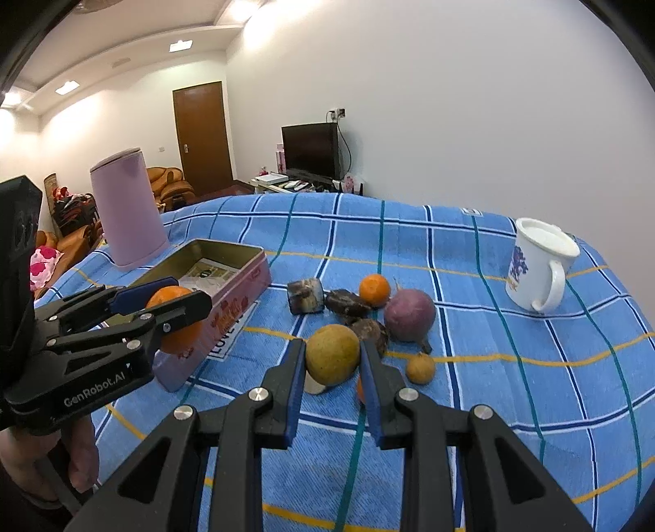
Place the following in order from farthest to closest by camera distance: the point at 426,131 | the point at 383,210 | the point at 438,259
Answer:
the point at 426,131 → the point at 383,210 → the point at 438,259

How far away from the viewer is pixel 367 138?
4.903 ft

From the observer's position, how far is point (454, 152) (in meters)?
1.072

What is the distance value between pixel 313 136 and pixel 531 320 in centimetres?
193.0

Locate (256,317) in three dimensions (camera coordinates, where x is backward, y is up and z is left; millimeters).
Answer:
(-272, -40, 84)

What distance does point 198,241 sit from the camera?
0.351 meters

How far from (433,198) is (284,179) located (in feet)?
4.693

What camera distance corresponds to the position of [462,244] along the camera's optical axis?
1.119 ft

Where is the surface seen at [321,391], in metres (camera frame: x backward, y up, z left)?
(-0.191, -0.089, 0.007)

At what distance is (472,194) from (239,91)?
140.67 inches

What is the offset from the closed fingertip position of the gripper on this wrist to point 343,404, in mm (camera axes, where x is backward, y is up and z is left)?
(-55, -61, -9)

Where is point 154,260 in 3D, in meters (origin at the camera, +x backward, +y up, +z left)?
(-0.407, 0.044, 0.348)

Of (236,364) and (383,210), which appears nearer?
(236,364)

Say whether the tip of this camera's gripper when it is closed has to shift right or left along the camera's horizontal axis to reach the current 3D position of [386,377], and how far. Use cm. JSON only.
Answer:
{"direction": "right", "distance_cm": 2.0}

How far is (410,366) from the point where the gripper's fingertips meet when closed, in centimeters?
9.7

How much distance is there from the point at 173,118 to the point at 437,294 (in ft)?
15.190

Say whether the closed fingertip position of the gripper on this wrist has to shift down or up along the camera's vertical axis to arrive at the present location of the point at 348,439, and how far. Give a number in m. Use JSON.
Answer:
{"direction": "down", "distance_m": 0.079}

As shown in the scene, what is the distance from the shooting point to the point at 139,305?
14.3cm

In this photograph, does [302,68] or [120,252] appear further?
[302,68]

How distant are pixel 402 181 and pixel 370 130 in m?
0.422

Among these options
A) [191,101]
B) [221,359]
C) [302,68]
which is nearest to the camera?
[221,359]

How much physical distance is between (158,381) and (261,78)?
3287 mm

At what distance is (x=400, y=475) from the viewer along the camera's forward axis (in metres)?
0.130

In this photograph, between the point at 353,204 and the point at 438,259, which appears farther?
the point at 353,204

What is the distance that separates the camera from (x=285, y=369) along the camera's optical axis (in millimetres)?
92

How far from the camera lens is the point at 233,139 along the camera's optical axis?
3534 millimetres

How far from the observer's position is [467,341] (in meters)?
0.222
